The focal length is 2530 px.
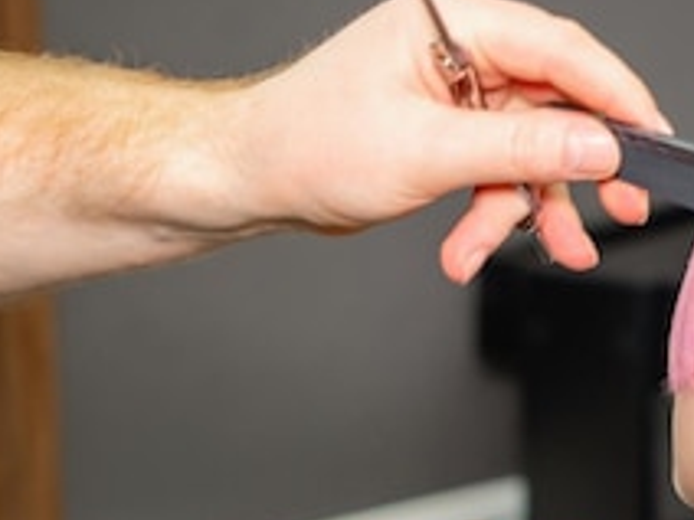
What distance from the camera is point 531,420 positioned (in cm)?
256

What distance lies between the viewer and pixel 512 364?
2633 mm

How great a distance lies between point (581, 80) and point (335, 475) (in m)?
1.35

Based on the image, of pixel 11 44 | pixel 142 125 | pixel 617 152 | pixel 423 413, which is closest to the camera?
pixel 617 152

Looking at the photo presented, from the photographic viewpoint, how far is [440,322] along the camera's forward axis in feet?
8.58

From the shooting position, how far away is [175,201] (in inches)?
57.7

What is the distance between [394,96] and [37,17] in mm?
970

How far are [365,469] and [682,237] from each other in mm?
406

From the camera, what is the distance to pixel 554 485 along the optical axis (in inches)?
100

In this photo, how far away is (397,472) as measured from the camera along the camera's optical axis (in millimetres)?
2635

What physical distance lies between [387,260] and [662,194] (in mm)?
1291

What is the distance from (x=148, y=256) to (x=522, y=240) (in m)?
1.08

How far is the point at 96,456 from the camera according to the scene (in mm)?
2392

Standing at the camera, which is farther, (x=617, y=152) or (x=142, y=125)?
(x=142, y=125)

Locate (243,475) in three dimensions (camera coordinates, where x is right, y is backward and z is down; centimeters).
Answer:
(-10, -251, 21)

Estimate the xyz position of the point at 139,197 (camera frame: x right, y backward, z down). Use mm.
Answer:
(-121, -1481, -36)

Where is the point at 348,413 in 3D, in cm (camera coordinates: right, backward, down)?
(0, -257, 16)

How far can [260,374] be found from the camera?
249 cm

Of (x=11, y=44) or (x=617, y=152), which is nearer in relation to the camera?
(x=617, y=152)

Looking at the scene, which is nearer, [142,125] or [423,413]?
[142,125]

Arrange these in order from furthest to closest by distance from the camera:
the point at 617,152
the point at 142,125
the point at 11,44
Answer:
the point at 11,44 → the point at 142,125 → the point at 617,152

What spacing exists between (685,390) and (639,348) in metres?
0.98

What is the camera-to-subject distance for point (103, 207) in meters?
1.50
